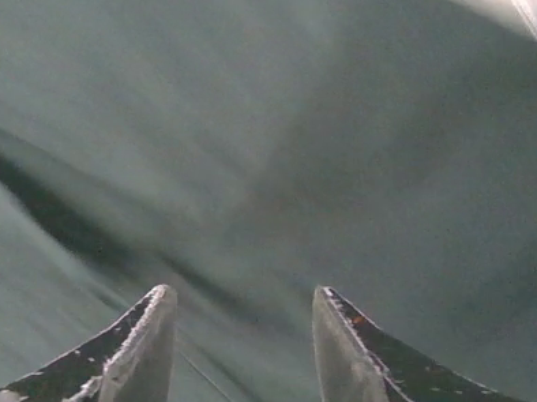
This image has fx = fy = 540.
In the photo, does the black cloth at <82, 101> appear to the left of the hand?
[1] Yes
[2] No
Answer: 1
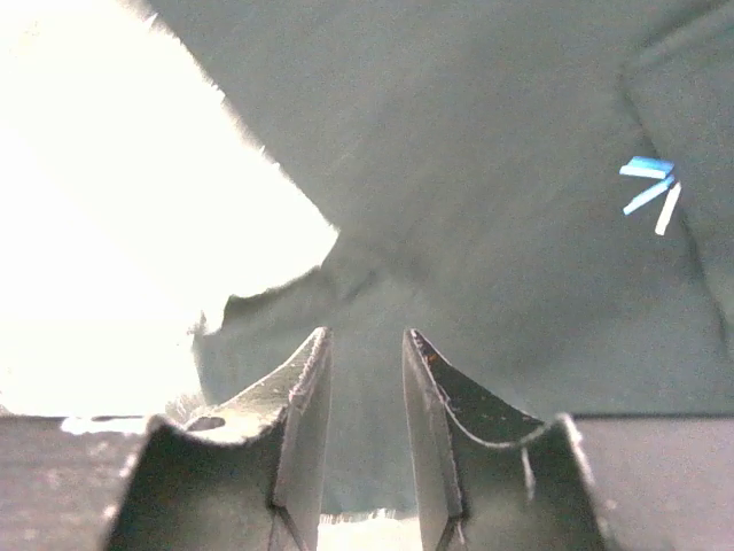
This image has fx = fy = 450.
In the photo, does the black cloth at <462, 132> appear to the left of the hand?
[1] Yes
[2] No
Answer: 2
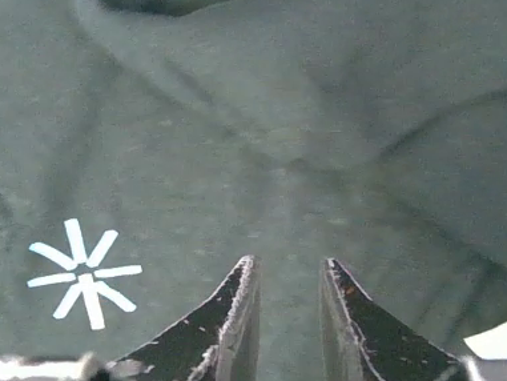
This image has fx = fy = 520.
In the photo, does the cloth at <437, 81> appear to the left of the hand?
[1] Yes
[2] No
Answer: 2
